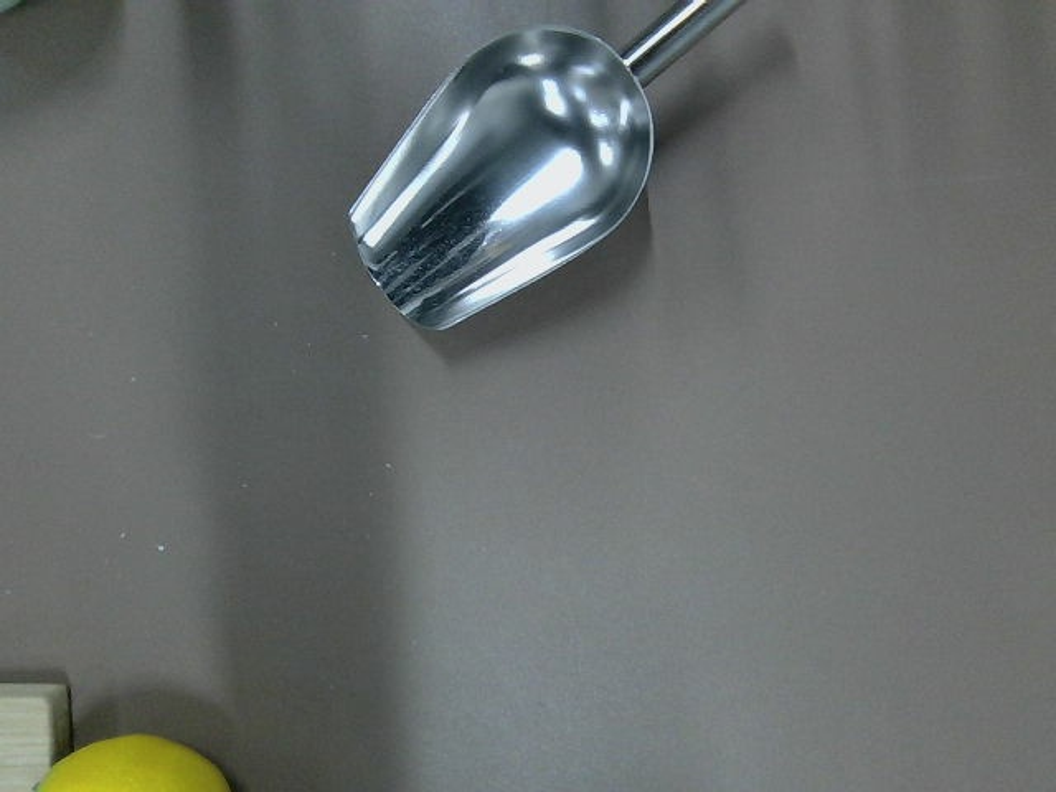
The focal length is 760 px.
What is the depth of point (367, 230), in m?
0.35
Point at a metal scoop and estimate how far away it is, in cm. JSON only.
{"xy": [522, 164], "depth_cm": 33.3}
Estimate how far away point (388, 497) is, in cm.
37.0
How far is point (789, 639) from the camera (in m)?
0.37
